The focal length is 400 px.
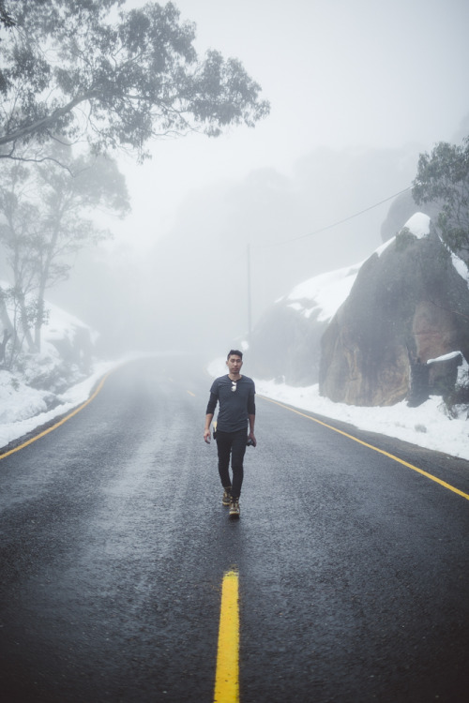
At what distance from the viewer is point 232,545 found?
12.6ft

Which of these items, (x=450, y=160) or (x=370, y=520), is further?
(x=450, y=160)

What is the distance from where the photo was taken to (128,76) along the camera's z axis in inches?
497

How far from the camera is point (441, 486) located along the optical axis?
5.72m

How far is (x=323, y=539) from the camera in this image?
3971 millimetres

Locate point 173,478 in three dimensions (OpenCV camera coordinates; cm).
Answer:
(-92, 190, 601)

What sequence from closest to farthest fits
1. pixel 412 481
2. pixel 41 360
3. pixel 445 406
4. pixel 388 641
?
pixel 388 641
pixel 412 481
pixel 445 406
pixel 41 360

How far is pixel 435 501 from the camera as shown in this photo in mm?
5059

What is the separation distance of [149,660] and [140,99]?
50.0ft

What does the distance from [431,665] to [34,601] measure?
8.46 ft

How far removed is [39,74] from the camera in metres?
11.8

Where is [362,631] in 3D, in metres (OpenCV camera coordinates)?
(0.81, 1.78, 2.55)

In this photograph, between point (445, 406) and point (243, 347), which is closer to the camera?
point (445, 406)

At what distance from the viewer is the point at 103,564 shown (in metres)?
3.41

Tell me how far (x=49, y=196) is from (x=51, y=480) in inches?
850

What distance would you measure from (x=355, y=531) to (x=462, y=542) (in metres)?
1.00

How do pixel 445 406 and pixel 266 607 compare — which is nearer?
pixel 266 607

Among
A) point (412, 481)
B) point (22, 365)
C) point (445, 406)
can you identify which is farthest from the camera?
point (22, 365)

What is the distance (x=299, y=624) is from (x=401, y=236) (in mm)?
14116

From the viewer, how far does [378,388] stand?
15.2 m

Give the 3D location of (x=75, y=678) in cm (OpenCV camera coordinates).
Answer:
(-85, 174, 214)

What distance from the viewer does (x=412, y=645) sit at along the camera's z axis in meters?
2.42

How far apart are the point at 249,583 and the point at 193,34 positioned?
631 inches
